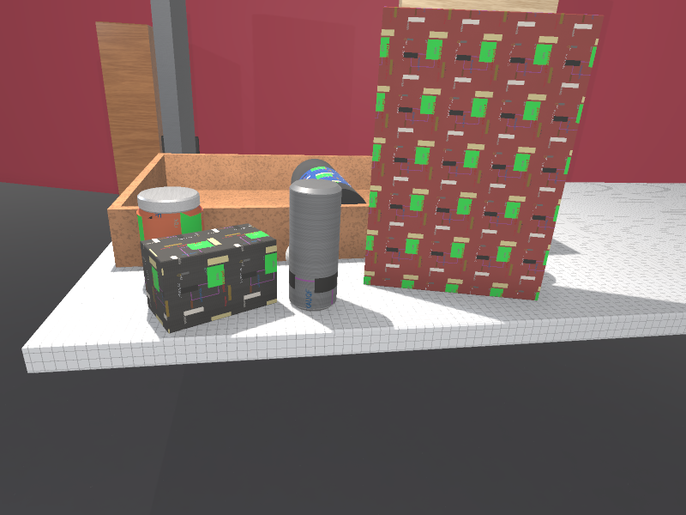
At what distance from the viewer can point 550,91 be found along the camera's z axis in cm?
45.6

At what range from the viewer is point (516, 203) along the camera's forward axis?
0.50m

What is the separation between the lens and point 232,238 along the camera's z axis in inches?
18.62

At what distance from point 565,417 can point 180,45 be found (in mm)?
2238

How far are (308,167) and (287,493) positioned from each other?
839 millimetres

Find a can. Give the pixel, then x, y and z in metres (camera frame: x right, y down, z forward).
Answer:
(314, 243), at (-0.029, -0.014, 0.457)

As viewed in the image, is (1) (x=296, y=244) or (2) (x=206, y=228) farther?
(2) (x=206, y=228)

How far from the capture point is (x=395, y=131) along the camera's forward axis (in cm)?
48.8

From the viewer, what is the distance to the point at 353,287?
548 mm

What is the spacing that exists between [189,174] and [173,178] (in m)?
0.03

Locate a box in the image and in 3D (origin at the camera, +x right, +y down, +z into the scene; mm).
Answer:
(473,146), at (139, -118, 484)

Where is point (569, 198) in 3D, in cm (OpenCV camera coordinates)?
(51.8, -13.4, 103.9)

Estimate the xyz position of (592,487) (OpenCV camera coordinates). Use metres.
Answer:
(0.665, 0.612, 1.214)

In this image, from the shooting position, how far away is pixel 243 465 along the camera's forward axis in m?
1.22

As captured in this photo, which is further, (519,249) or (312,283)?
(519,249)

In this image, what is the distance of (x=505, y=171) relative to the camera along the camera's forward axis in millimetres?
489

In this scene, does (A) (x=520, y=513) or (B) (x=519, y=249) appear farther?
(A) (x=520, y=513)

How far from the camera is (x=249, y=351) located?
44.7cm

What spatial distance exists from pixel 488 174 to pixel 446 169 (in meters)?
0.04
